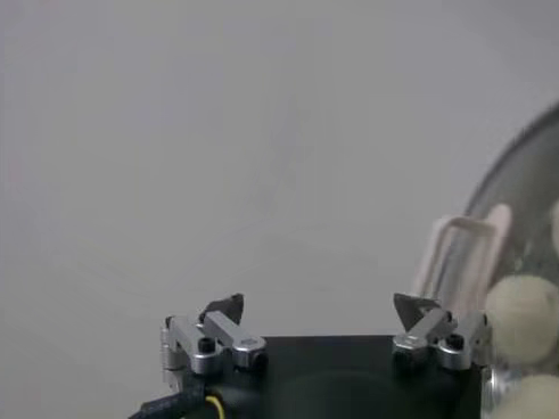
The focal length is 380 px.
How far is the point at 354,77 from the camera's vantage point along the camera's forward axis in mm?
616

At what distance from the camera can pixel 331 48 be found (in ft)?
2.04

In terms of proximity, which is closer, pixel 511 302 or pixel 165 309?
pixel 511 302

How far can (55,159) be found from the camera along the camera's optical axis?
637mm

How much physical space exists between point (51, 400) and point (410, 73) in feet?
2.58

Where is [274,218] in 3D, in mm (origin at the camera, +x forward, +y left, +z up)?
(606, 7, -14)

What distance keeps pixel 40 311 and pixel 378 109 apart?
25.24 inches

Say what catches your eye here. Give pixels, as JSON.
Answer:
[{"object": "handle", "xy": [463, 257]}]

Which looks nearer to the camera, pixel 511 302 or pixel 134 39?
pixel 511 302

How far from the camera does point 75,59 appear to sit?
0.65m

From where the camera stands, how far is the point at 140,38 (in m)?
0.64

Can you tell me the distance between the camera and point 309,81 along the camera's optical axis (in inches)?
24.42

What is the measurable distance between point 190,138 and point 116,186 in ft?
0.47

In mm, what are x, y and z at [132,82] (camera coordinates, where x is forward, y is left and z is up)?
(639, 245, 212)

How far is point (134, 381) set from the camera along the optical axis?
60.0 centimetres

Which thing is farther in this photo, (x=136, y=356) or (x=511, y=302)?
(x=136, y=356)

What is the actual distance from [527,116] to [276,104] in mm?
417

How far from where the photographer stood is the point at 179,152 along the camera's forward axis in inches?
24.61
